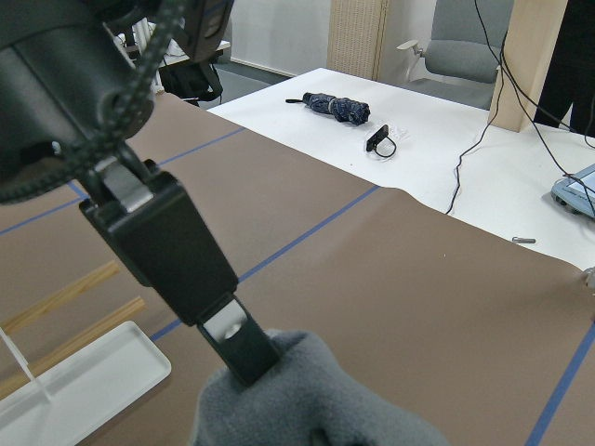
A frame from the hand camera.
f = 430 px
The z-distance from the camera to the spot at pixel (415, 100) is 141 cm.
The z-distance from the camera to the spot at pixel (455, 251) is 66 cm.
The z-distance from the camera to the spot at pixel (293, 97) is 148 cm.
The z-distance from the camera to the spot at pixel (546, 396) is 47 cm.
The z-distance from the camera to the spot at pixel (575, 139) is 114 cm.
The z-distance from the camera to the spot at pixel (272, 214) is 76 cm.
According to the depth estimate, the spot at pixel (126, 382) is 50 cm from the camera.
